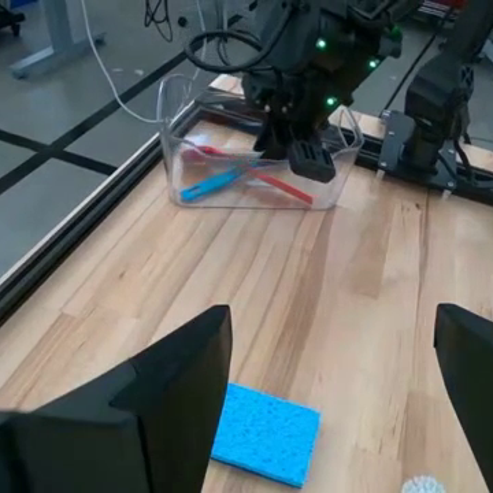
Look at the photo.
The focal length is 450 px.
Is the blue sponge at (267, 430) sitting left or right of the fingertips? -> The blue sponge at (267, 430)? left.
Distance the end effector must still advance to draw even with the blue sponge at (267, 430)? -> 7.8 in.
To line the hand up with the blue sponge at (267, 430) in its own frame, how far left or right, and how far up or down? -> Move the gripper 1.4 in to the left and 8.3 in down.
